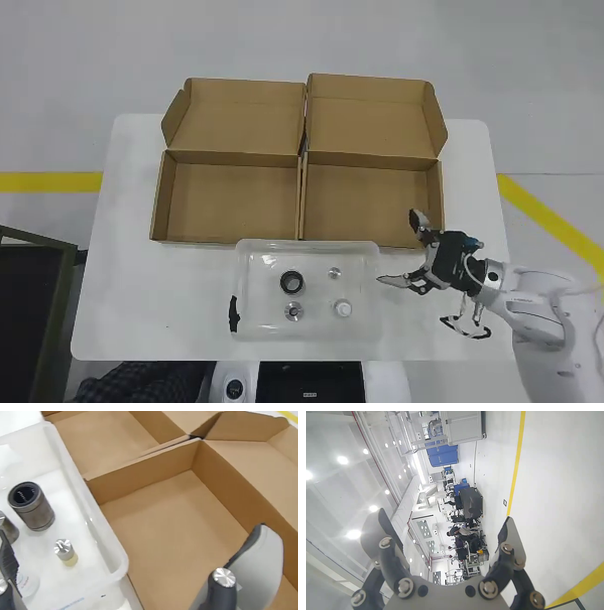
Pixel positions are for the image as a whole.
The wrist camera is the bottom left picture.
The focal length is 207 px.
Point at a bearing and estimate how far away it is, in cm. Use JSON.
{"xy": [30, 507], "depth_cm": 30.0}
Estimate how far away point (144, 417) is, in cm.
46.5
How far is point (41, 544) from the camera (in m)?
0.34
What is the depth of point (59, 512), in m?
0.37
